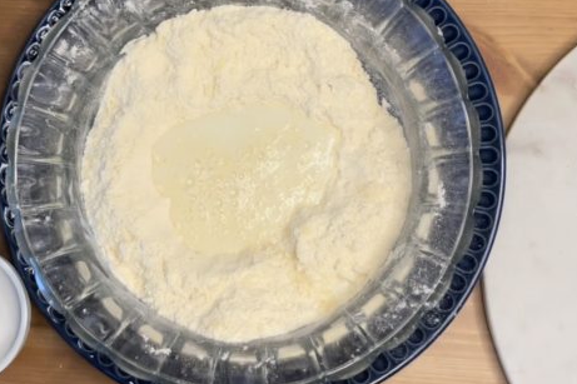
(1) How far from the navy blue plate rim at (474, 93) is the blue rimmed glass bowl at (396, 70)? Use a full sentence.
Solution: A straight line from the blue rimmed glass bowl at (396, 70) to the navy blue plate rim at (474, 93) would be 1.7 inches long.
